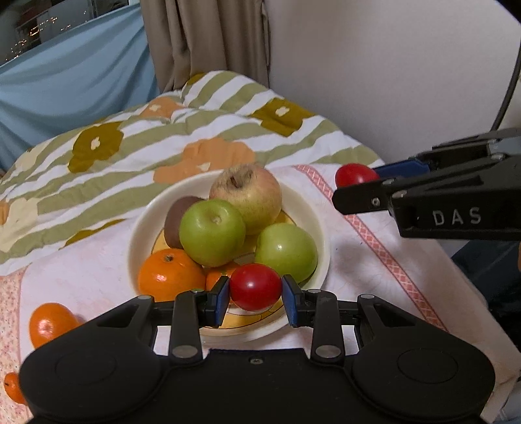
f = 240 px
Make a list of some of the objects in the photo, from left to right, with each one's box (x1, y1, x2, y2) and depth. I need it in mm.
1. striped floral blanket: [0, 71, 379, 275], 606 mm
2. white bowl: [127, 170, 330, 343], 247 mm
3. orange fruit: [138, 248, 205, 302], 182 mm
4. beige curtain: [140, 0, 269, 92], 830 mm
5. brown round fruit: [164, 196, 204, 249], 238 mm
6. green apple: [179, 199, 246, 267], 179 mm
7. orange fruit: [206, 261, 239, 291], 199 mm
8. brown round fruit: [209, 163, 282, 235], 220 mm
9. green apple: [255, 223, 318, 284], 195 mm

